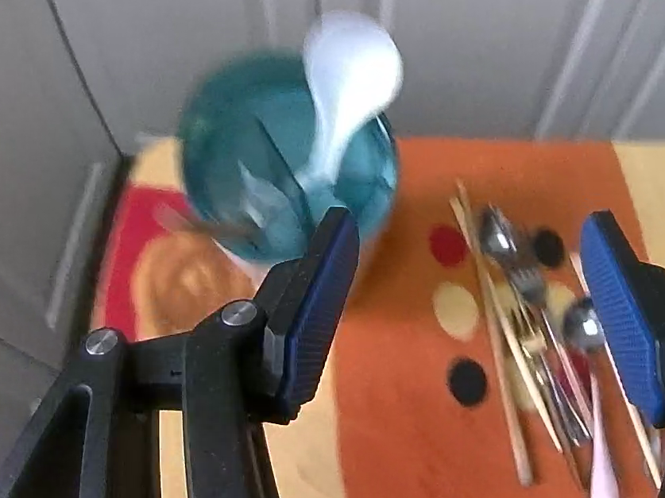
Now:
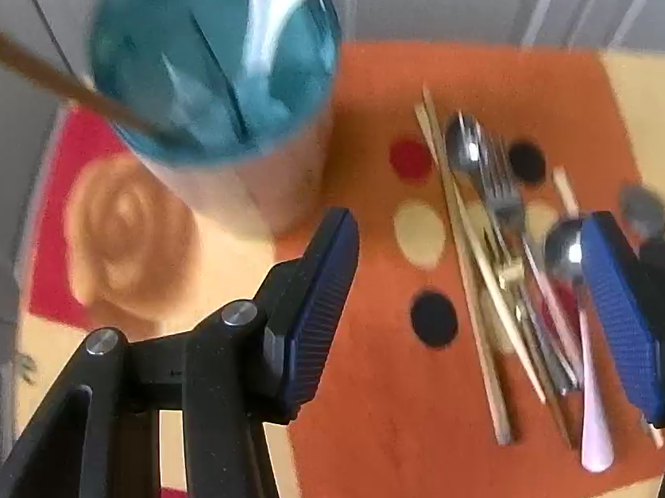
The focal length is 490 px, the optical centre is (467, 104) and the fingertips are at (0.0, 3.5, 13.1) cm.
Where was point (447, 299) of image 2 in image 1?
[479, 365]
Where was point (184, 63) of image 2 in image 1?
[256, 166]
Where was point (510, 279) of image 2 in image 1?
[533, 350]
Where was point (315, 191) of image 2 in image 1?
[367, 275]
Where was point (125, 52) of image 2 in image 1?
[206, 155]
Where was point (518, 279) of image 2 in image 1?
[540, 350]
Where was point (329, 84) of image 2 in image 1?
[392, 199]
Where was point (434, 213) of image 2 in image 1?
[468, 293]
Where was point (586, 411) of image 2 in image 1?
[596, 457]
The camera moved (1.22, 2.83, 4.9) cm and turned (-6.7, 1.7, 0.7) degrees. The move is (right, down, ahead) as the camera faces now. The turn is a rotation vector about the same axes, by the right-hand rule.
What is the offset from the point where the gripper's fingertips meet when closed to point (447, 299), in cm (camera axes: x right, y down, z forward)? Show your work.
In image 1: (479, 365)
Lens distortion: too large to triangulate
Estimated depth ≈ 26.9 cm
Right of the camera ≈ -1.2 cm
Down from the camera ≈ 11.3 cm
From the fingertips = (right, down, depth) − fingertips = (-1.2, 11.3, 26.9) − (0.0, 3.5, 13.1) = (-1.2, 7.8, 13.8) cm
If I closed now, would that point be between the fingertips? no
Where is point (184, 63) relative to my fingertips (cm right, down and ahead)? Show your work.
In image 1: (256, 166)
Lens distortion: too large to triangulate
Estimated depth ≈ 22.2 cm
Right of the camera ≈ -14.6 cm
Down from the camera ≈ -2.2 cm
From the fingertips = (right, down, depth) − fingertips = (-14.6, -2.2, 22.2) − (0.0, 3.5, 13.1) = (-14.6, -5.7, 9.1) cm
If I closed now, would that point be between the fingertips? no
